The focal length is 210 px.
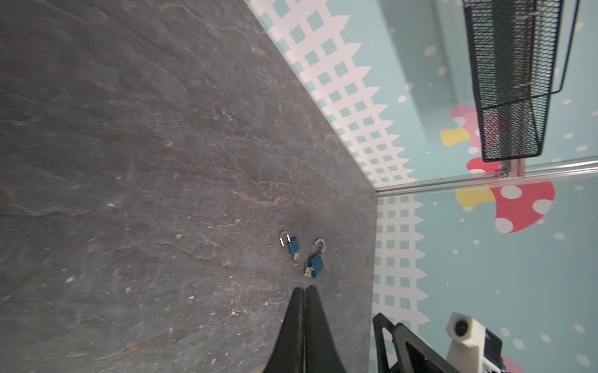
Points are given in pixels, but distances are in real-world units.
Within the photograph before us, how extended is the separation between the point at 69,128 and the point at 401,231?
88.0cm

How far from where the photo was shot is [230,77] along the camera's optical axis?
1.203 ft

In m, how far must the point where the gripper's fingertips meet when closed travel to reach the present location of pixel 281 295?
0.332

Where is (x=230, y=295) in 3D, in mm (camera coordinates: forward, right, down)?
(311, -108, 161)

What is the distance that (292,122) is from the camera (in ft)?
1.605

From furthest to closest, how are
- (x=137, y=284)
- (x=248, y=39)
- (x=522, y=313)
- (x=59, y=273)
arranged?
(x=522, y=313), (x=248, y=39), (x=137, y=284), (x=59, y=273)

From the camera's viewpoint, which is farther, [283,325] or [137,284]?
[137,284]

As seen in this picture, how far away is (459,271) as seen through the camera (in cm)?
63.5

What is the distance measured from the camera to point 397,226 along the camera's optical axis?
815 mm

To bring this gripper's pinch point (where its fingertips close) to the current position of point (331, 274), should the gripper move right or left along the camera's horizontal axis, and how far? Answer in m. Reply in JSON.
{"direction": "right", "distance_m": 0.074}

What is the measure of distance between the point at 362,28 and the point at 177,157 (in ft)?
1.467

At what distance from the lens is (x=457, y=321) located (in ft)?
0.906

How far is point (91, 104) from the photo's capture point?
0.725 ft

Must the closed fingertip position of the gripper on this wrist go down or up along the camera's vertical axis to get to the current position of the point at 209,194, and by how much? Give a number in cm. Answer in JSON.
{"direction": "up", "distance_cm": 3.2}

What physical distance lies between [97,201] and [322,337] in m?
0.265

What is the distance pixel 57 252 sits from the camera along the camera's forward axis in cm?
19.0

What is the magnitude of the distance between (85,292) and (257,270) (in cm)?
20.8

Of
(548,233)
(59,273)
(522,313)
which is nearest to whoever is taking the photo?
(59,273)

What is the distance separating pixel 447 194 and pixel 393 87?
18.13 inches

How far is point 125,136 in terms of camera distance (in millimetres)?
240

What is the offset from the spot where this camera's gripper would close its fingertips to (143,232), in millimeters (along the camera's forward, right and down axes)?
(146, -184, 5)

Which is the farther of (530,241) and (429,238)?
(429,238)

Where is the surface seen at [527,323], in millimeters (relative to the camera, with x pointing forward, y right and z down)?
(507, 547, 327)

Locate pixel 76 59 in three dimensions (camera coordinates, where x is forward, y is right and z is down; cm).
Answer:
(21.7, -23.6, -11.8)

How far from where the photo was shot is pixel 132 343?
219 millimetres

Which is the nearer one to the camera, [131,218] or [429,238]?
[131,218]

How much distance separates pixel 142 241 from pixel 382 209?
32.98 inches
